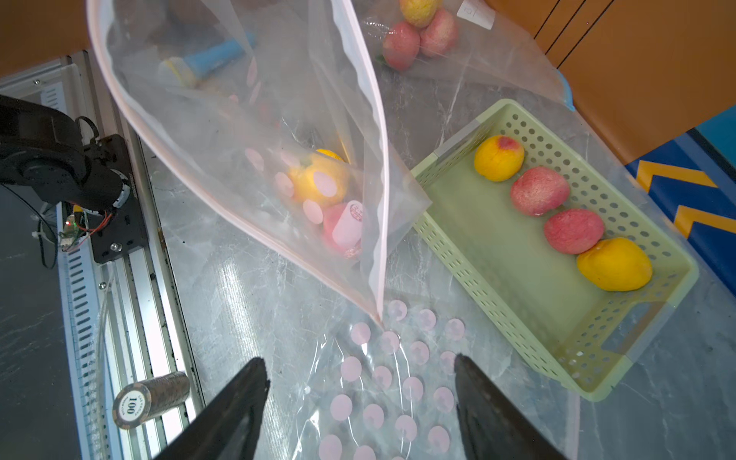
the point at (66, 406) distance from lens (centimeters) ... 32.4
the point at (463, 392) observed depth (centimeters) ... 8.8
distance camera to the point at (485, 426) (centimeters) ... 7.4
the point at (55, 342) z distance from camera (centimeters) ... 34.5
